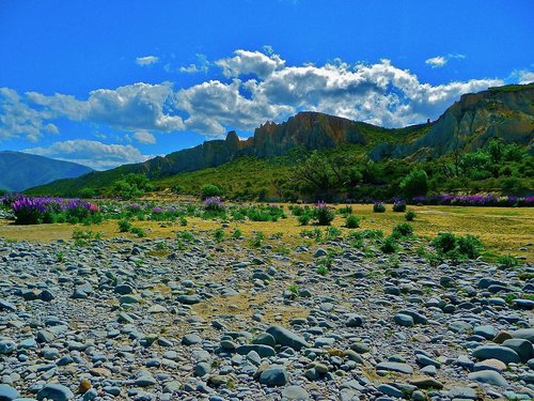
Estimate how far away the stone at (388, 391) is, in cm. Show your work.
Edges: (377, 386), (404, 395)
Actual size: about 31.4 cm
Size in the image = sqrt((404 - 377)^2 + (395 - 386)^2) = 28 px
Focal length: about 410 px
Distance = focal length * actual size / size in the image = 410 * 31.4 / 28 = 459.8 cm
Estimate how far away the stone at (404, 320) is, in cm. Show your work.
Edges: (393, 318), (414, 322)
Actual size: about 35.8 cm
Size in the image = sqrt((414 - 393)^2 + (322 - 318)^2) = 21 px
Distance = focal length * actual size / size in the image = 410 * 35.8 / 21 = 699.0 cm
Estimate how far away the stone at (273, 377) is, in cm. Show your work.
Edges: (259, 376), (288, 376)
Actual size: about 34.4 cm
Size in the image = 288 - 259 = 29 px
Distance = focal length * actual size / size in the image = 410 * 34.4 / 29 = 486.3 cm
